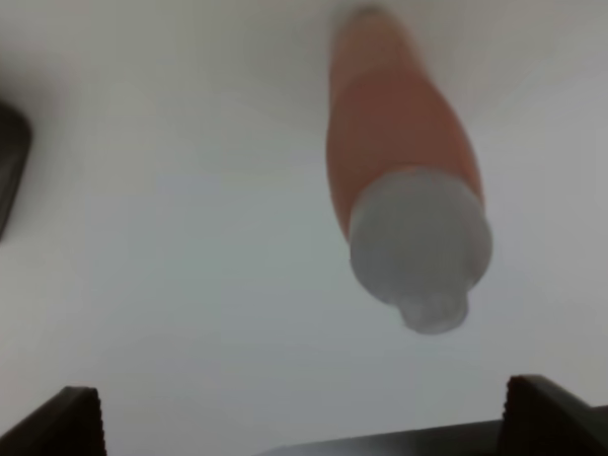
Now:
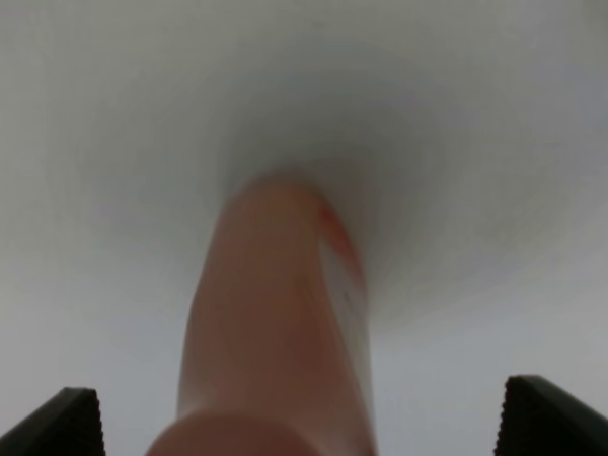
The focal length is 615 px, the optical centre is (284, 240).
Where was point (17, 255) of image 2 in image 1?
[183, 98]
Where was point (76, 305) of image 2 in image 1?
[221, 137]
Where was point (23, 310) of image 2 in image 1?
[184, 143]
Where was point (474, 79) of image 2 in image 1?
out of view
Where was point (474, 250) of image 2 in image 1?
[511, 78]
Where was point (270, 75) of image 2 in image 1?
out of view
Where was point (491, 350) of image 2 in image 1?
[524, 161]
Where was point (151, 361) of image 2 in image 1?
[272, 182]
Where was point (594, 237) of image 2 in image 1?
[596, 64]
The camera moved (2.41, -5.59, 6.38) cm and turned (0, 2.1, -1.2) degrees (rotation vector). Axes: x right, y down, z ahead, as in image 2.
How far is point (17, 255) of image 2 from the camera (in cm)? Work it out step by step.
Same point in image 1: (183, 98)
Lens distortion: small
Without the rotation = (183, 98) rotated by (0, -2.1, 1.2) degrees = (163, 95)
Disparity in y = 95 − 255 = -160 px
Pixels from centre = 95 − 240 = -145 px
Depth = (focal length × move down − pixels from centre × move ahead) ÷ disparity = (615 × (-5.59) − (-145) × 6.38) ÷ (-160) = (-3437.85 − (-925.1)) ÷ (-160) = -2512.75 ÷ (-160) = 15.7 cm
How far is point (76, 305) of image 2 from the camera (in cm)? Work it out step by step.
Same point in image 1: (221, 137)
Lens distortion: small
Without the rotation = (221, 137) rotated by (0, -2.1, 1.2) degrees = (200, 135)
Disparity in y = 135 − 305 = -170 px
Pixels from centre = 135 − 240 = -105 px
Depth = (focal length × move down − pixels from centre × move ahead) ÷ disparity = (615 × (-5.59) − (-105) × 6.38) ÷ (-170) = (-3437.85 − (-669.9)) ÷ (-170) = -2767.95 ÷ (-170) = 16.3 cm
